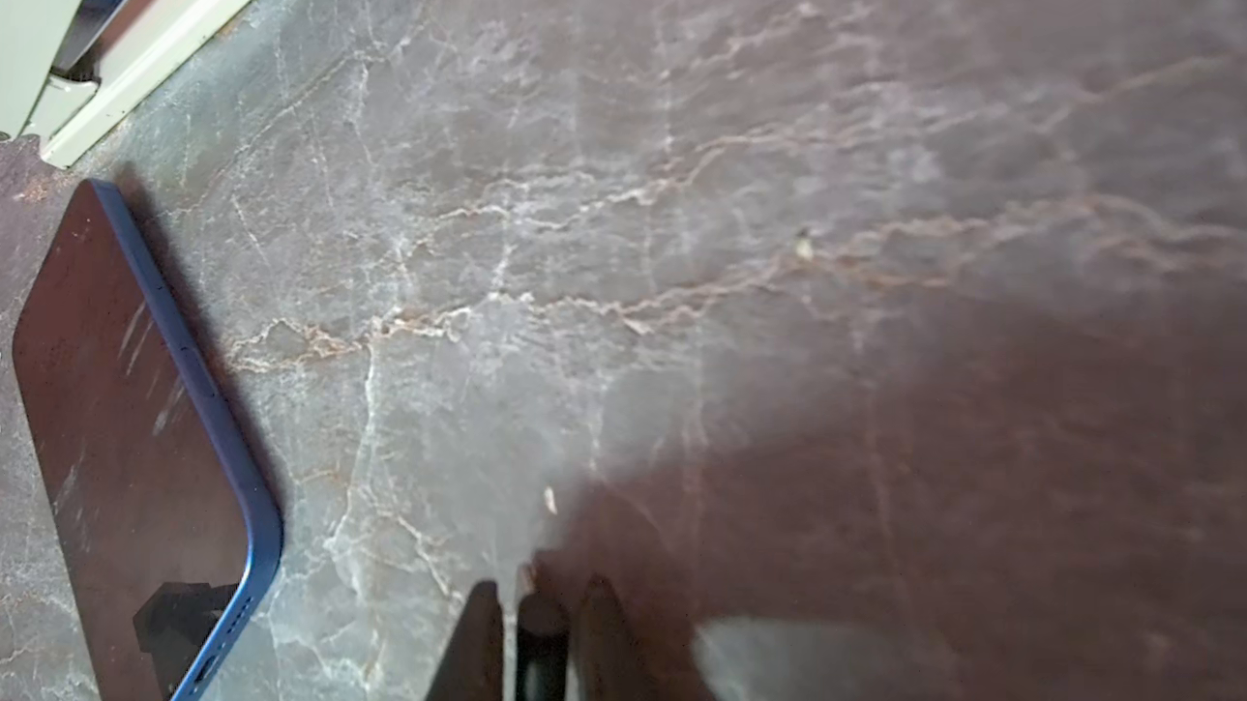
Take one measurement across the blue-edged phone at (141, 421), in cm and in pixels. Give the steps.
Real span ≈ 14.8 cm
Edge pixels: (79, 184), (209, 679)
Span in the image = √((209 - 79)² + (679 - 184)²) = 512 px
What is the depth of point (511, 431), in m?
0.115
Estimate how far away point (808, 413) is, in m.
0.088
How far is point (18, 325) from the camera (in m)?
0.226
